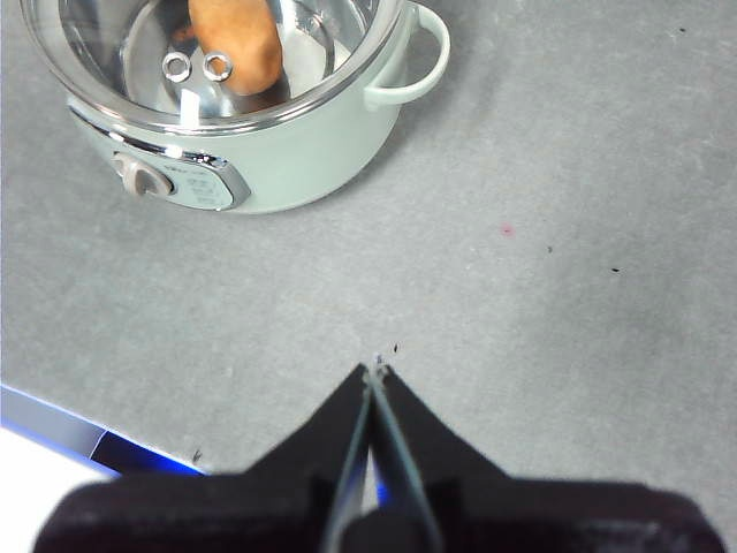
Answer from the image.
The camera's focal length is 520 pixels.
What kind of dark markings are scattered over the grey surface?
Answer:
small dark specks
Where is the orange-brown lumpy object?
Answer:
inside the pale green pot
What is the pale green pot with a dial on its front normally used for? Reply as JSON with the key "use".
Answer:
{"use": "cooking food"}
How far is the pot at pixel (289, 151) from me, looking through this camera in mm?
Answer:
about 326mm
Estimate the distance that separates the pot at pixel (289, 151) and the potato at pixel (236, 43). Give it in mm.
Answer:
about 87mm
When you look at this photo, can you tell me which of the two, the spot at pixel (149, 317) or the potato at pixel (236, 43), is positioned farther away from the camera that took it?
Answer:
the spot at pixel (149, 317)
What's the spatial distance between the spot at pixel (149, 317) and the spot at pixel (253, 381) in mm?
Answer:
about 96mm
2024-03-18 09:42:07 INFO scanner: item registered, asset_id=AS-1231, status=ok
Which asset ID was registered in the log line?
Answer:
The registered asset ID was AS-1231.
